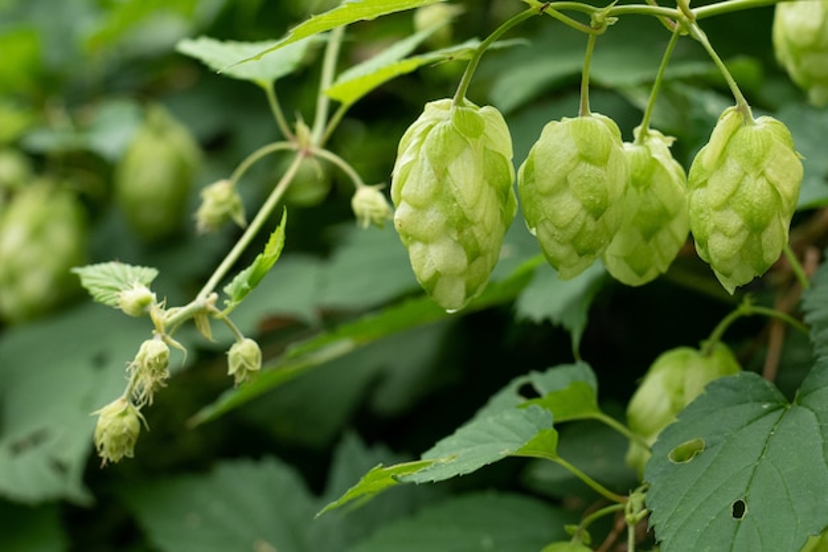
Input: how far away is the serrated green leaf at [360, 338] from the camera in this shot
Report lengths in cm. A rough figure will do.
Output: About 39 cm
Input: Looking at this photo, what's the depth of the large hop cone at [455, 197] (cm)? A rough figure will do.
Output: About 27 cm
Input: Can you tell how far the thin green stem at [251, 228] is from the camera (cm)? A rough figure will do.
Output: About 33 cm
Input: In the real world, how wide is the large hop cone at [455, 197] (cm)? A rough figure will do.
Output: About 2 cm
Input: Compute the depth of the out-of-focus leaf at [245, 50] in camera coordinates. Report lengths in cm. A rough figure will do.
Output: About 37 cm
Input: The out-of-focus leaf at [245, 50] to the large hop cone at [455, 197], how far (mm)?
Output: About 114 mm
